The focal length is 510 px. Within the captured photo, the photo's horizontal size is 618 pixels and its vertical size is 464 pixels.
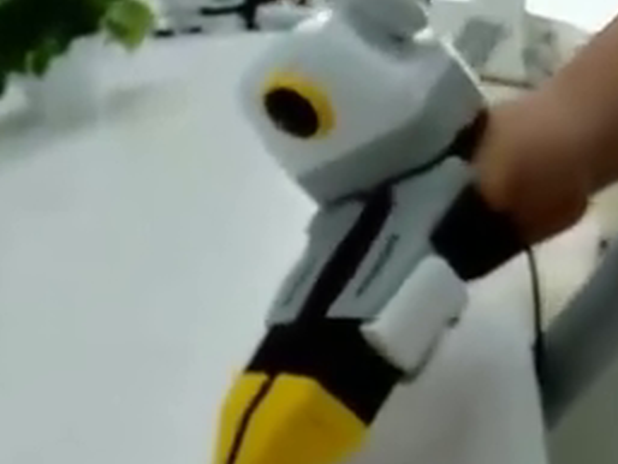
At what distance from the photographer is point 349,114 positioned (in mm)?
172

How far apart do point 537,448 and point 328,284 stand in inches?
5.44

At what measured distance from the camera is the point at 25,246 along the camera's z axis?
0.371m

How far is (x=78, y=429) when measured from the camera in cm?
21.1

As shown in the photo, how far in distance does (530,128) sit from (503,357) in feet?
0.456

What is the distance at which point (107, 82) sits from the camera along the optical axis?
0.995 metres

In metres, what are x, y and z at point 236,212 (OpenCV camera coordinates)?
(-0.059, -0.016, 0.421)

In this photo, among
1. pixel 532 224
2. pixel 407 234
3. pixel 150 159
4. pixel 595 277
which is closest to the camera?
pixel 407 234

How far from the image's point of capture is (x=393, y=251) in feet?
0.523

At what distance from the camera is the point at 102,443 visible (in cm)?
20.5

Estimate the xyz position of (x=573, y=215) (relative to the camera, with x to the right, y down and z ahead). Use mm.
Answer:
(117, -12, 207)

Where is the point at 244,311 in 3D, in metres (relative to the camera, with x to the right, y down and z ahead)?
(-0.039, 0.047, 0.301)

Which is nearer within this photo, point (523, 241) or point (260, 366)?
point (260, 366)

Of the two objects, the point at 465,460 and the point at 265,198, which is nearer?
the point at 465,460

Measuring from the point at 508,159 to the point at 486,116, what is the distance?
22 mm

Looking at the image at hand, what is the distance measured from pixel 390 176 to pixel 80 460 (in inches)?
7.05

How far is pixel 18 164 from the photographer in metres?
0.560

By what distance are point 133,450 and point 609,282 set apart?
0.871ft

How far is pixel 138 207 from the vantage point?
430mm

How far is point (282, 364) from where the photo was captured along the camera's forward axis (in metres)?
0.161

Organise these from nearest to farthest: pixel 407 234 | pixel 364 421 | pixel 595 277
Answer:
pixel 364 421
pixel 407 234
pixel 595 277

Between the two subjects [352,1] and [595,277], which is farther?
[595,277]

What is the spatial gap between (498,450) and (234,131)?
50.7 cm
